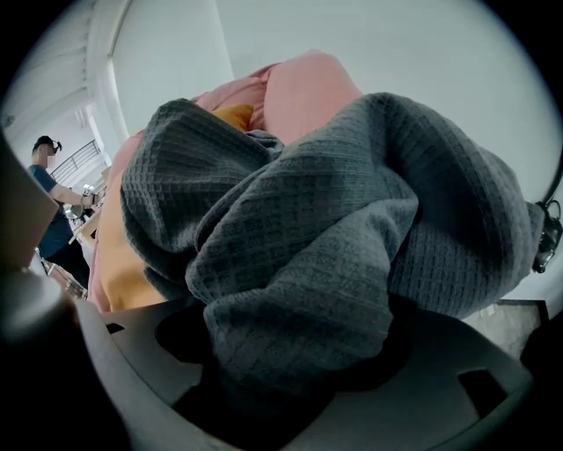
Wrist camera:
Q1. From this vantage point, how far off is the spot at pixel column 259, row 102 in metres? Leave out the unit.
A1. 0.199

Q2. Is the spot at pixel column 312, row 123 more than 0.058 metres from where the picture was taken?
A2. yep

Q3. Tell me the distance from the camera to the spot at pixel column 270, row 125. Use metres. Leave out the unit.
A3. 0.167

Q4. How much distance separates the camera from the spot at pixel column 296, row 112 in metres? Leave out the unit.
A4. 0.124

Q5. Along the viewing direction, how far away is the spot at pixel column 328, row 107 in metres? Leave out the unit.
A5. 0.097

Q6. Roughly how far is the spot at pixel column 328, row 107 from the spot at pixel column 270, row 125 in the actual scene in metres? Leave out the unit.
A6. 0.098

